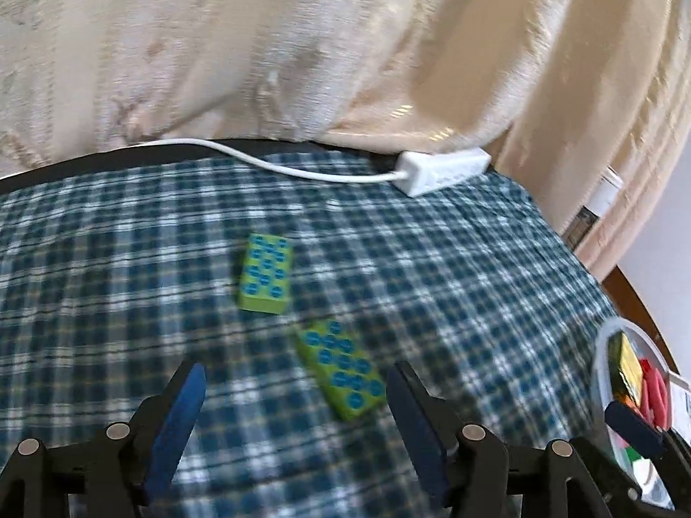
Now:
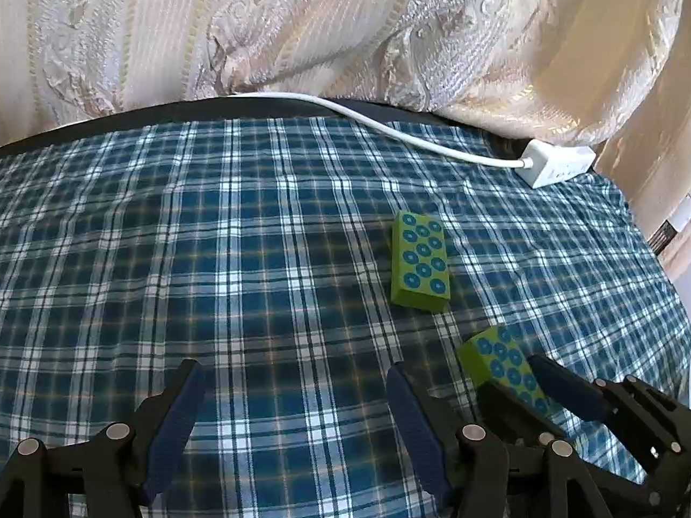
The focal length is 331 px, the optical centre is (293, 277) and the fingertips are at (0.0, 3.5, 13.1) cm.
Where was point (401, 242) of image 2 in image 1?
[248, 260]
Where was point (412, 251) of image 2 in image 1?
[257, 266]
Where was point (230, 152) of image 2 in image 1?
[129, 198]
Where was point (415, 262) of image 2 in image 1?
[258, 275]
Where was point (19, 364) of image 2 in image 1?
out of view
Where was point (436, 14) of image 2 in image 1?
[294, 55]
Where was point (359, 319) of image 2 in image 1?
[213, 322]
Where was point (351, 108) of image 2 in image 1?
[232, 146]
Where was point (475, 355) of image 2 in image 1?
[306, 345]
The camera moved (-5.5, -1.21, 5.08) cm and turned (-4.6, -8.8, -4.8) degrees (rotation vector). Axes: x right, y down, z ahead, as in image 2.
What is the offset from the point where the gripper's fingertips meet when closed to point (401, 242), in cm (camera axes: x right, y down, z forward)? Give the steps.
Match in image 1: (248, 260)
Lens distortion: small
With the camera's turn undone = (248, 260) rotated by (4.6, 8.8, 4.8) degrees = (302, 232)
Disparity in x = 302 - 401 = -99 px
Pixels from centre = 302 - 293 = 9 px
Depth = (focal length × move right - pixels from centre × move ahead) / disparity = (331 × (-5.5) - 9 × 5.08) / (-99) = (-1820.5 - 45.72) / (-99) = -1866.22 / (-99) = 18.9 cm
Right of the camera ≈ 6.4 cm
Down from the camera ≈ -2.1 cm
Offset = (right, down, depth) - fingertips = (6.4, -2.1, 18.9) - (0.0, 3.5, 13.1) = (6.4, -5.6, 5.8) cm
Would closing now pinch that exact spot? no
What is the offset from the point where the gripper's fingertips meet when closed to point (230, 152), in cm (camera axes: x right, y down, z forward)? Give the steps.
Match in image 1: (129, 198)
Lens distortion: too large to triangulate
Estimated depth ≈ 24.1 cm
Right of the camera ≈ -4.9 cm
Down from the camera ≈ -9.7 cm
Offset = (right, down, depth) - fingertips = (-4.9, -9.7, 24.1) - (0.0, 3.5, 13.1) = (-4.9, -13.2, 11.0) cm
Would closing now pinch that exact spot? no
